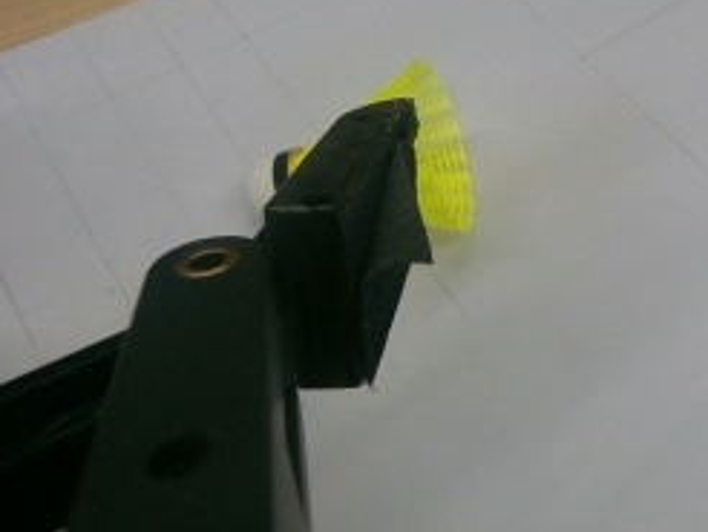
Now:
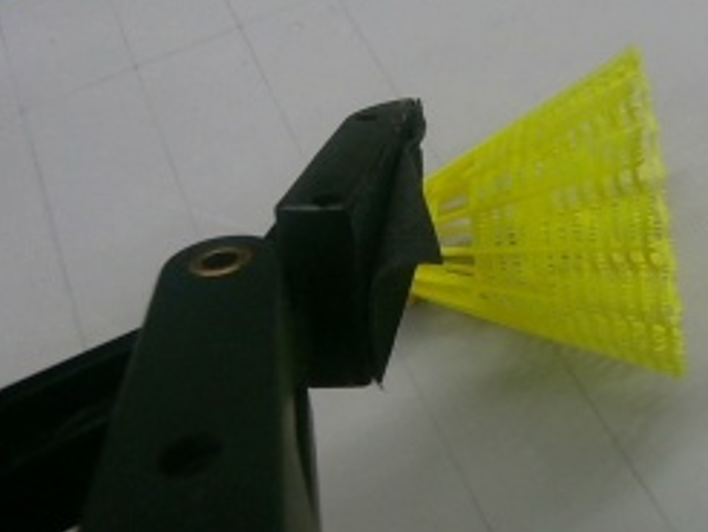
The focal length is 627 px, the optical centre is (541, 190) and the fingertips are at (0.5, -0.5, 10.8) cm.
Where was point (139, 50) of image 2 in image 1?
[112, 86]
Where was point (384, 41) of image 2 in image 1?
[283, 69]
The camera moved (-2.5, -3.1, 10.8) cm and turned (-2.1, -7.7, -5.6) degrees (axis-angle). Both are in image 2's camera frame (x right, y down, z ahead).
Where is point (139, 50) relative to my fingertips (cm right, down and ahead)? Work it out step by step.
Same point in image 1: (112, 86)
Lens distortion: small
Corrected for the turn = (112, 86) rotated by (2.1, 7.7, 5.6) degrees = (235, 36)
Shift in x = 235 − 139 = 96 px
Pixels from centre = 235 − 541 = -306 px
Depth = (focal length × move right − pixels from centre × move ahead) / shift = (627 × (-2.5) − (-306) × 10.8) / 96 = (-1567.5 − (-3304.8)) / 96 = 1737.3 / 96 = 18.1 cm
Right of the camera ≈ -11.8 cm
Down from the camera ≈ -4.1 cm
From the fingertips = (right, down, depth) − fingertips = (-11.8, -4.1, 18.1) − (0.5, -0.5, 10.8) = (-12.3, -3.6, 7.3) cm
Between the fingers? no
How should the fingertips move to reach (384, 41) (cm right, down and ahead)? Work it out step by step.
Same point in image 1: (283, 69)
Lens distortion: small, but the shift is too small to rely on once the turn is undone
Estimated depth ≈ 18.5 cm
Right of the camera = (x − centre x) × depth / focal length = (384 − 541) × 18.5 / 627 = -4.6 cm
Down from the camera = (y − centre y) × depth / focal length = (41 − 190) × 18.5 / 627 = -4.4 cm
From the fingertips = (right, down, depth) − fingertips = (-4.6, -4.4, 18.5) − (0.5, -0.5, 10.8) = (-5.1, -3.9, 7.7) cm
Between the fingers? no
